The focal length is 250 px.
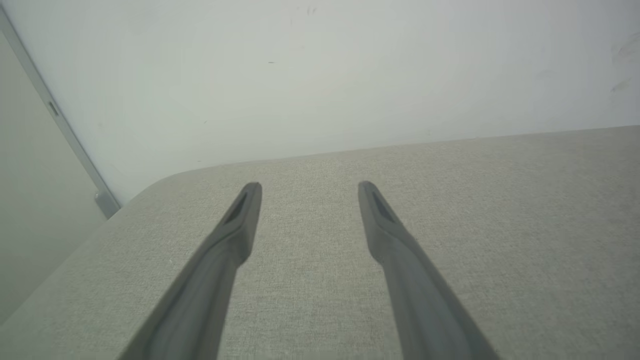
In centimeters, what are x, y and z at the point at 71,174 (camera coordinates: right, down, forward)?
(-73.3, 0.5, 67.8)

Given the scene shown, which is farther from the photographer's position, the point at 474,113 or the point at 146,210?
the point at 474,113

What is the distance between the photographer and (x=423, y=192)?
1.035 feet

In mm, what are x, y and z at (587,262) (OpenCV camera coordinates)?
(238, 80, 203)

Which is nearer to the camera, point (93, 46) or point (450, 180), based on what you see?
point (450, 180)

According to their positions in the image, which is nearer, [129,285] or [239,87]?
[129,285]

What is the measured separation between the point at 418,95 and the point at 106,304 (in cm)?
67.5

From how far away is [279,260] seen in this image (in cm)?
25.4

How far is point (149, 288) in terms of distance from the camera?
0.248 meters

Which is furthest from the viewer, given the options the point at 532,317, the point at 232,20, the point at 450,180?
the point at 232,20

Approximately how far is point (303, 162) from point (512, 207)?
1.030 ft

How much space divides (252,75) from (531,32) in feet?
2.141

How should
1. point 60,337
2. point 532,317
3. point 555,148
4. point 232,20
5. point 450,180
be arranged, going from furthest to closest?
point 232,20
point 555,148
point 450,180
point 60,337
point 532,317

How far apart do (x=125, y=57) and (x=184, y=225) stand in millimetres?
524

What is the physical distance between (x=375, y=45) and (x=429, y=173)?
0.353 metres

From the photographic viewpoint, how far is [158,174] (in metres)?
0.752

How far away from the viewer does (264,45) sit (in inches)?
21.90

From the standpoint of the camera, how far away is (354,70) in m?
0.578

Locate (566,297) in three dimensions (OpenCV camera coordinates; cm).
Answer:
(19.7, 10.1, 18.4)

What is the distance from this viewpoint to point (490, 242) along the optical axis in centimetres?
23.6

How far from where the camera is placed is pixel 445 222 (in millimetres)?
266

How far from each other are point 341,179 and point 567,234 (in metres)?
0.262

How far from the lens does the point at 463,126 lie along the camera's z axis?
639mm
